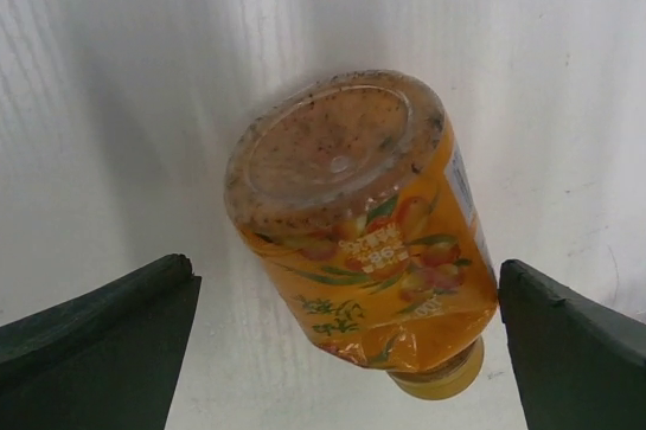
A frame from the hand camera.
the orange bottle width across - 5.7 centimeters
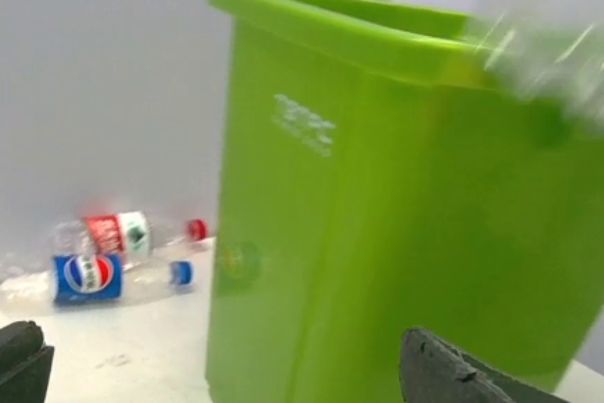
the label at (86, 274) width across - 7.2 centimeters
